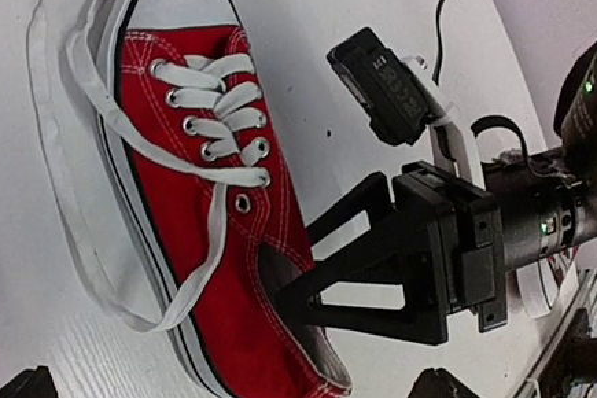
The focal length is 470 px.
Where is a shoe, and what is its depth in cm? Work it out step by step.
Pixel: (191, 154)
Endpoints: (123, 218), (287, 170)
Apparent span = sqrt((287 - 123)**2 + (218 - 170)**2) = 171 px
Physical span ~ 8.9 cm
Depth = focal length * physical span / apparent span = 470 * 8.9 / 171 = 24.5 cm
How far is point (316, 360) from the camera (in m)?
0.216
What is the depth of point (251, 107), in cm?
24.0
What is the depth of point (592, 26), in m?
0.525
